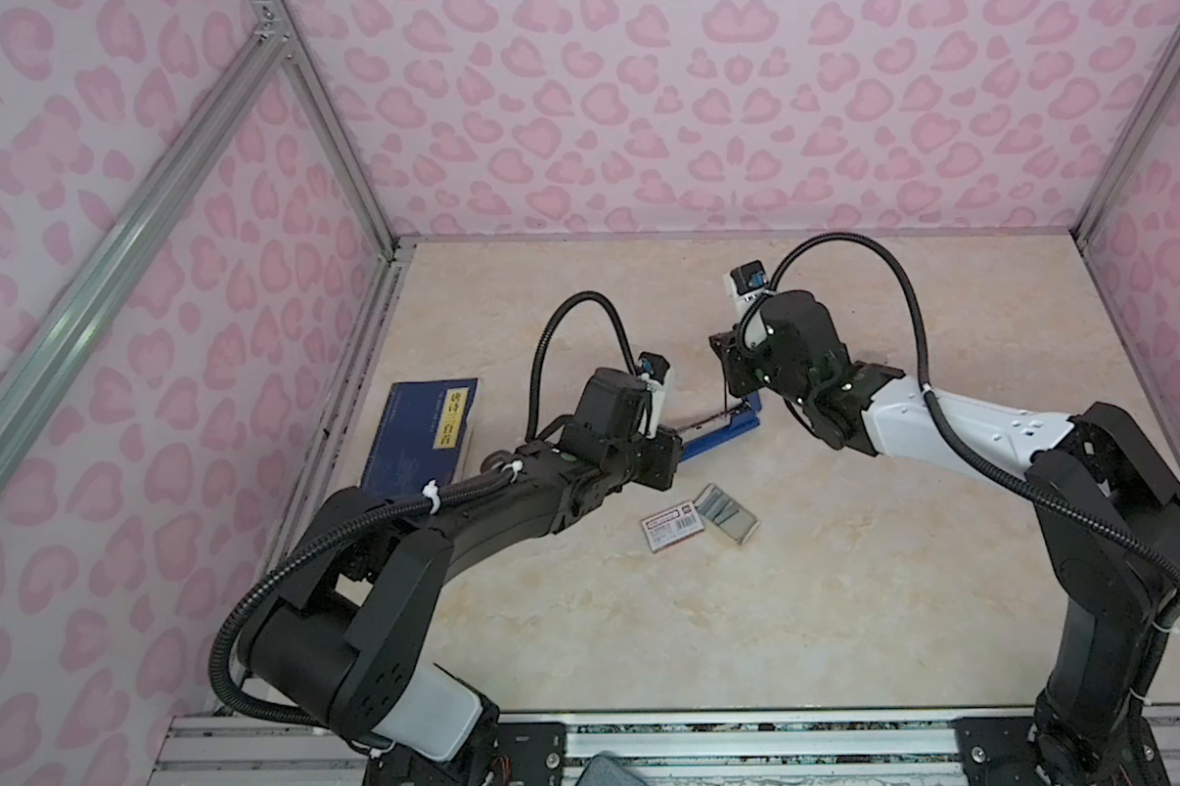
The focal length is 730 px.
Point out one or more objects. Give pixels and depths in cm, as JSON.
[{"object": "red white staple box", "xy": [664, 529], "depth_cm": 89.9}, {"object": "silver staple tray", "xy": [713, 502], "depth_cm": 92.7}]
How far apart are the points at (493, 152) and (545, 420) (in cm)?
55.6
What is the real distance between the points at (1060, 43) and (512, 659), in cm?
105.0
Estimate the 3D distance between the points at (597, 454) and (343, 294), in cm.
65.2
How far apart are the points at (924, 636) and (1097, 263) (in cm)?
74.5
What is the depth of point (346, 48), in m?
0.99
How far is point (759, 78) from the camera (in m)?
1.04
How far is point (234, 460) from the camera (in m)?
0.88
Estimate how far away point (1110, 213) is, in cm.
121.2
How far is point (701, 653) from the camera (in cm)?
82.1
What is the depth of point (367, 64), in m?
1.01
